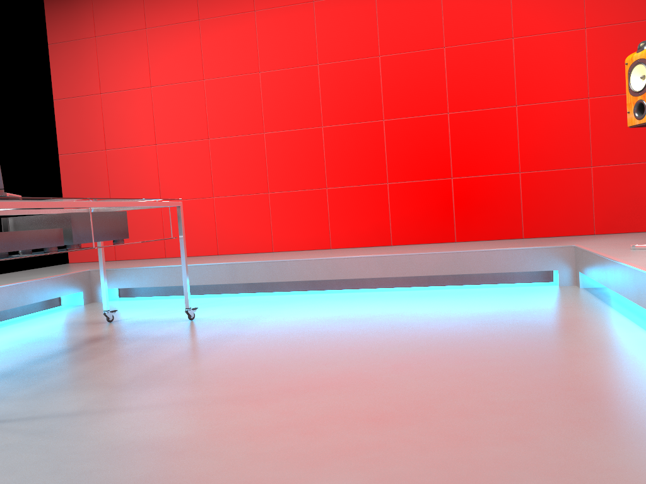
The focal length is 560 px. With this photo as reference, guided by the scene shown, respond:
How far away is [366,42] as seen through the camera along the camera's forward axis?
4.41 meters

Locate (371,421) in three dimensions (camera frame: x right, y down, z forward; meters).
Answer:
(0.13, 0.48, 1.48)

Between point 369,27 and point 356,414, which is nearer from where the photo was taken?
point 356,414

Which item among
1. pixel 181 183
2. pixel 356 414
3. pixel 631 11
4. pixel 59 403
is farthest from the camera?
pixel 181 183

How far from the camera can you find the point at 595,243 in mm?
3430

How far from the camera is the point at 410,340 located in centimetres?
234

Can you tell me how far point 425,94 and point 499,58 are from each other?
591 millimetres

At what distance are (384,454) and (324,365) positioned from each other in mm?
781

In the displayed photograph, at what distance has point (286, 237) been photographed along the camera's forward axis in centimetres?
468

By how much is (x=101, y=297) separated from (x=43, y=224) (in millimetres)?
1841

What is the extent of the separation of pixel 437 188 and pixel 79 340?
278 centimetres

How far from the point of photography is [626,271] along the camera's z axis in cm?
238

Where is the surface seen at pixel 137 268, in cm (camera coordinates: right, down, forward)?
(-137, 20, 413)

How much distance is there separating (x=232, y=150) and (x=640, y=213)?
10.5 ft

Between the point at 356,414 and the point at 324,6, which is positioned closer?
the point at 356,414

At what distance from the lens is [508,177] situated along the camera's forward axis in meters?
4.24

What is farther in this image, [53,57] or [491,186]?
[53,57]

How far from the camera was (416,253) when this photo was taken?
3.64 meters

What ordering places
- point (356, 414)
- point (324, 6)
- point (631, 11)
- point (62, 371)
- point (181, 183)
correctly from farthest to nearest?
point (181, 183) > point (324, 6) > point (631, 11) > point (62, 371) > point (356, 414)

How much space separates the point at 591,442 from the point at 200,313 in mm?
2515

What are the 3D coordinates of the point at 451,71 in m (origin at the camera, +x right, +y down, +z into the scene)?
(0.98, -1.31, 4.28)

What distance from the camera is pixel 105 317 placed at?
138 inches

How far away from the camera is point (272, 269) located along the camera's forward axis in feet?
12.7
